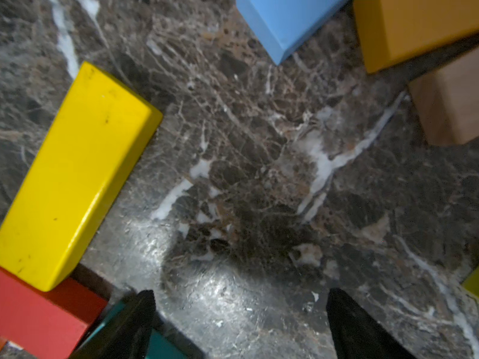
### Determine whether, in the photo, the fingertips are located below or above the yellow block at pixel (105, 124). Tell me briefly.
The fingertips appear below the yellow block at pixel (105, 124) in the photo.

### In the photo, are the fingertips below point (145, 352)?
No.

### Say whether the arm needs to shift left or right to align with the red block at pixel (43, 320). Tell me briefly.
Left, judging by the image.

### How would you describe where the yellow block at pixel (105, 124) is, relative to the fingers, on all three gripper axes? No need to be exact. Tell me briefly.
Move the gripper 5 cm left, 7 cm up and 2 cm forward.

